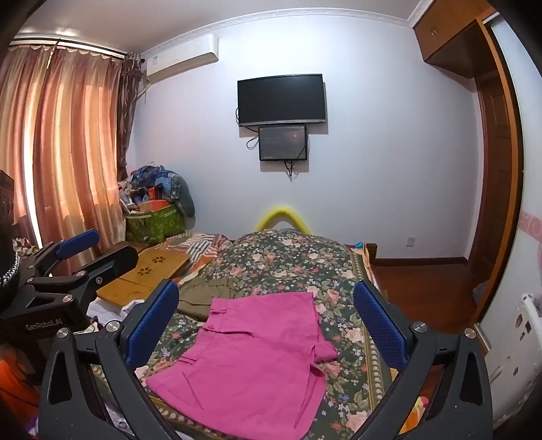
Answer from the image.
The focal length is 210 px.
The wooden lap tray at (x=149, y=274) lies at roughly 895 millimeters from the camera.
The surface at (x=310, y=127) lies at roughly 1546 millimeters from the camera.
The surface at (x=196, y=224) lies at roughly 2044 millimeters from the camera.
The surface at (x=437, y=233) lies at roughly 1548 millimeters from the camera.
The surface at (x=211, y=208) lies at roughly 1956 millimeters from the camera.
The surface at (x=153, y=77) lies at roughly 1567 millimeters from the camera.
